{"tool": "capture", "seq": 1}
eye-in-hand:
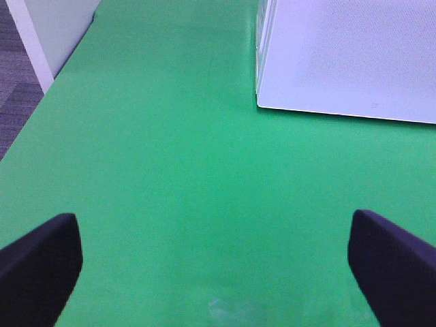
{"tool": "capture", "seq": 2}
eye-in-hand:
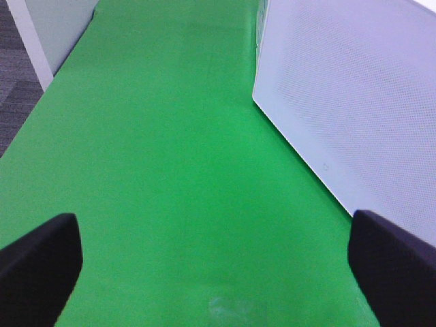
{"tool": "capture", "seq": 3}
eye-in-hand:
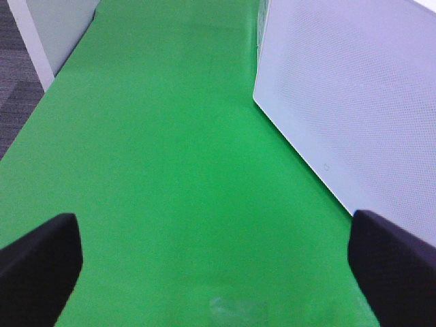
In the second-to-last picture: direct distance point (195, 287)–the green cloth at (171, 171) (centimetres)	16
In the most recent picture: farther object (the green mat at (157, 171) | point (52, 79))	point (52, 79)
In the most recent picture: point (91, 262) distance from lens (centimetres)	37
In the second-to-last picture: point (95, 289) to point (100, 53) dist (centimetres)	46
